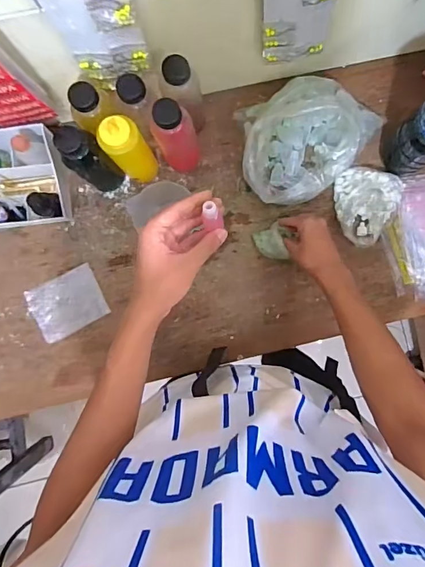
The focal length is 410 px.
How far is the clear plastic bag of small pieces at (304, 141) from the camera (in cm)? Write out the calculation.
Edges: (247, 185), (348, 92)
Physical size ≈ 24.3 cm
Apparent size = √((348 − 247)² + (185 − 92)²) = 137 px
Distance = focal length × physical size / apparent size = 410 × 24.3 / 137 = 72.7 cm
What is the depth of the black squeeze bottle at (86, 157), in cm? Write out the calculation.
Edges: (57, 125), (113, 192)
Physical size ≈ 14.0 cm
Apparent size = √((113 − 57)² + (192 − 125)²) = 87 px
Distance = focal length × physical size / apparent size = 410 × 14.0 / 87 = 66.0 cm
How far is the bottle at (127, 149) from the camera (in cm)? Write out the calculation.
Edges: (102, 119), (157, 177)
Physical size ≈ 12.7 cm
Apparent size = √((157 − 102)² + (177 − 119)²) = 80 px
Distance = focal length × physical size / apparent size = 410 × 12.7 / 80 = 65.1 cm
